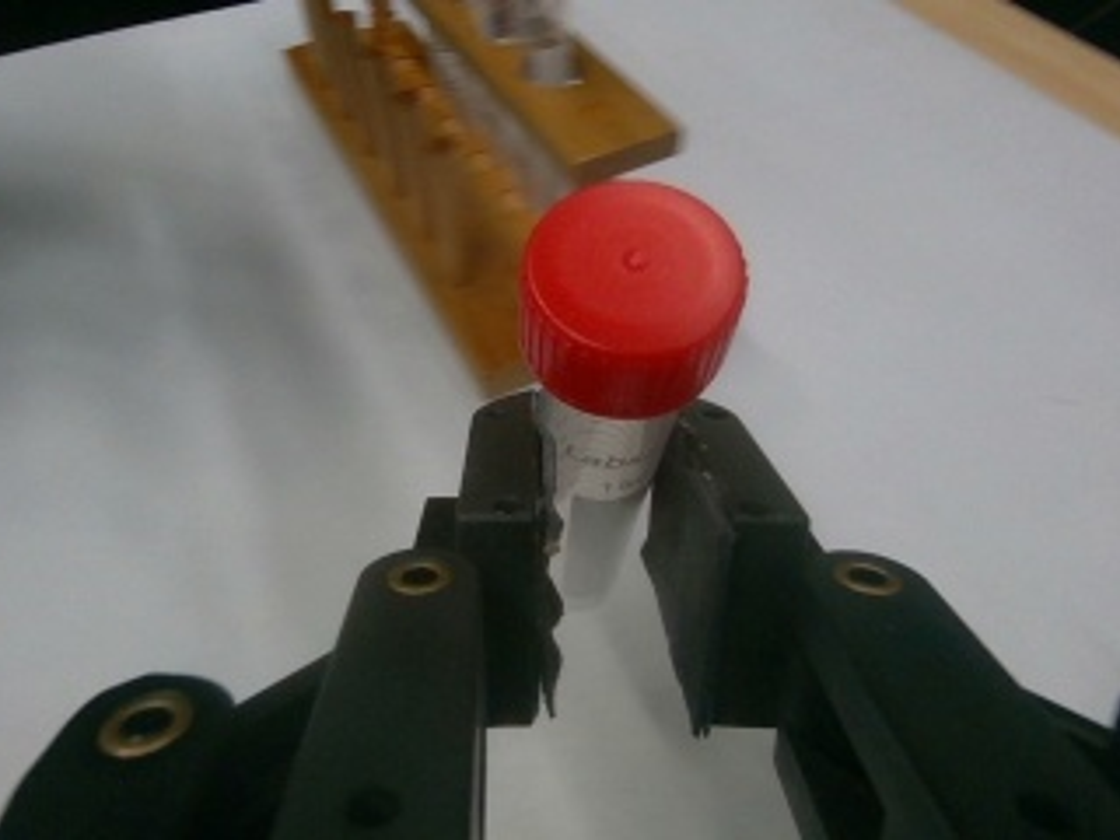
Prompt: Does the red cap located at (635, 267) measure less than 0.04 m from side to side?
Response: yes

